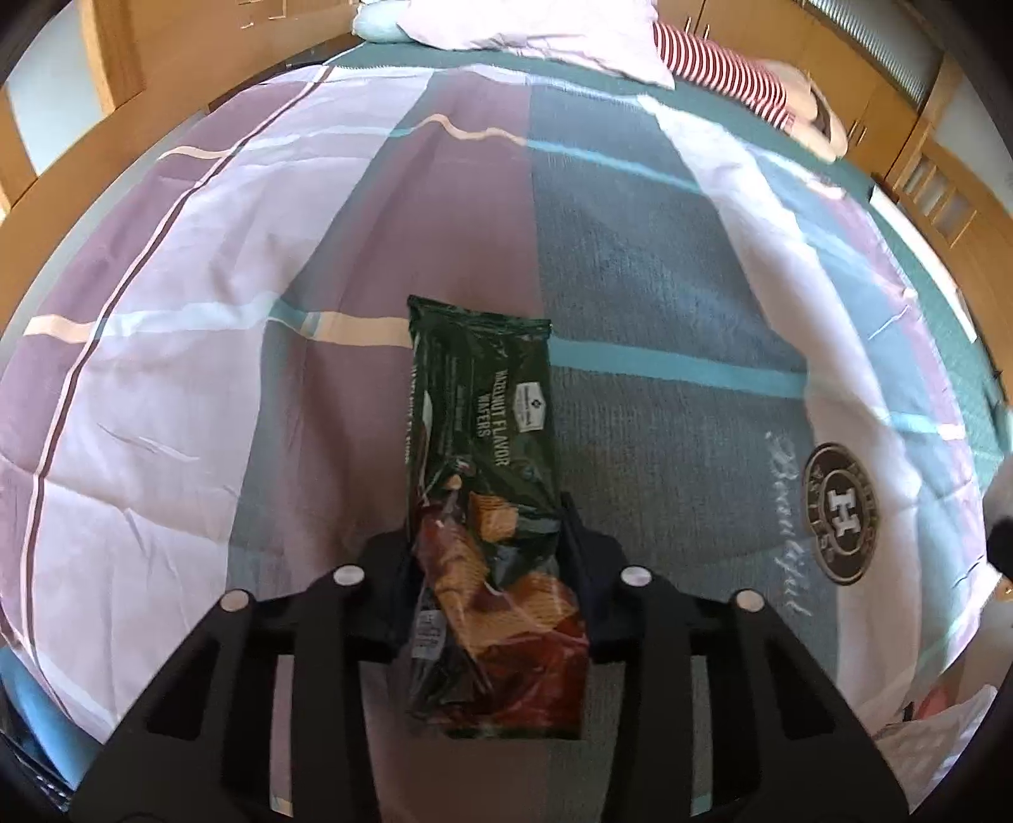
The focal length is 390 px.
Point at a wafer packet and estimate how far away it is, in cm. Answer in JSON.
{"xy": [501, 641], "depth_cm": 6.9}
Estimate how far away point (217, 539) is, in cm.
11.0
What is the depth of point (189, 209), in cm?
19.2
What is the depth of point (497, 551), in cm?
9.0
